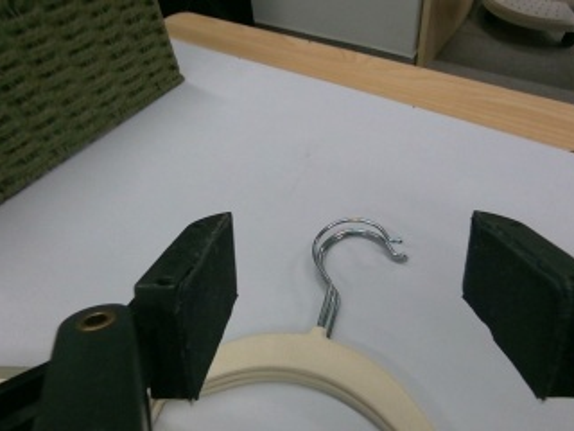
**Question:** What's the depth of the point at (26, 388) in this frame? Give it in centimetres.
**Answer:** 6.4 cm.

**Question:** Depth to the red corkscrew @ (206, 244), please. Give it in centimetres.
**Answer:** No red corkscrew in view.

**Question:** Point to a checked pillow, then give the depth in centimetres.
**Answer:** Not in this picture.

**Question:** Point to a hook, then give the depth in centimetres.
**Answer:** (352, 230), 25.4 cm

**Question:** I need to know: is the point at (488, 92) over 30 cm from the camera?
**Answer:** Yes.

